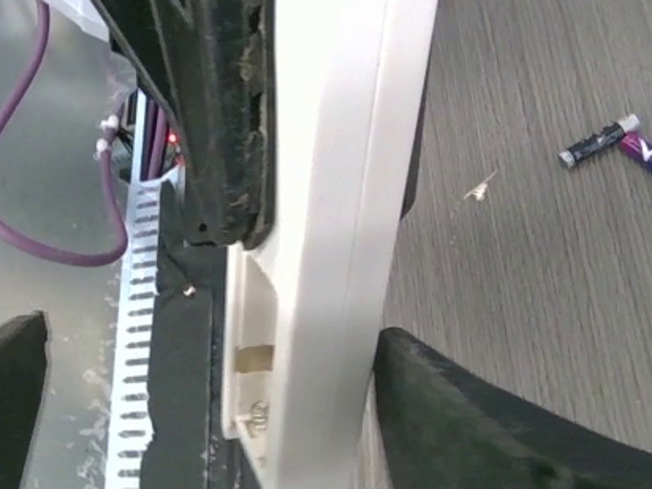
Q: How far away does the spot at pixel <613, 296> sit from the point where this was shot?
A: It's 36.2 centimeters away.
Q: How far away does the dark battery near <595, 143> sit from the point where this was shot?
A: It's 38.7 centimeters away.
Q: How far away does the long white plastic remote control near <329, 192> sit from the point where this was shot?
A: It's 10.8 centimeters away.
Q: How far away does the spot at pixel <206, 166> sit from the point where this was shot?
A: It's 11.9 centimeters away.
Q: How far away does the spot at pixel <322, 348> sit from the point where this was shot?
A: It's 12.4 centimeters away.
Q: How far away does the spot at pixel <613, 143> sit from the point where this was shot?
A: It's 38.8 centimeters away.
